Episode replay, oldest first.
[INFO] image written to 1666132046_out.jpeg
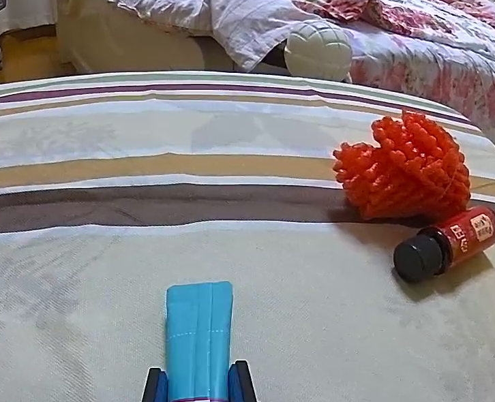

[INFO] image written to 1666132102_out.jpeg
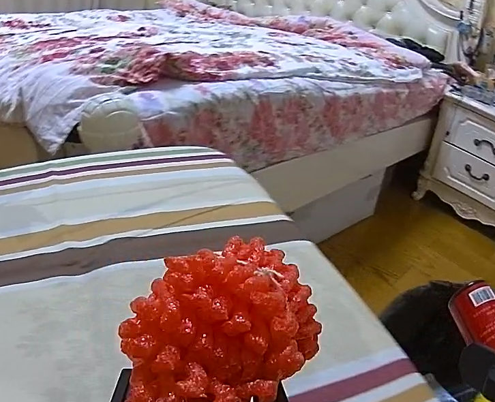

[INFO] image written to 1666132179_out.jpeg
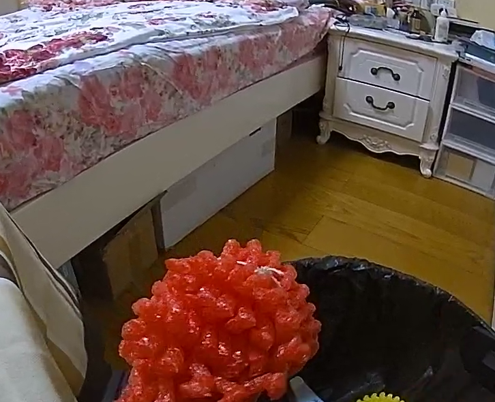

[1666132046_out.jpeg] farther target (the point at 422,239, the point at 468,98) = the point at 468,98
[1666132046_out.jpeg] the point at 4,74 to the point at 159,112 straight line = 205.4 centimetres
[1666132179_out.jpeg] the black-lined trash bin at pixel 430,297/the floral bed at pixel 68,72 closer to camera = the black-lined trash bin
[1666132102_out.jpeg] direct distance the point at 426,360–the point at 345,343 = 25.6 centimetres
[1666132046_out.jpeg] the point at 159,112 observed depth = 27.0 centimetres
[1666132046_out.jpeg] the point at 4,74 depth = 183.4 centimetres
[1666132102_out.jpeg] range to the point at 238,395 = 8.5 centimetres
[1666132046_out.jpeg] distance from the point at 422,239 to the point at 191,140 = 14.1 centimetres
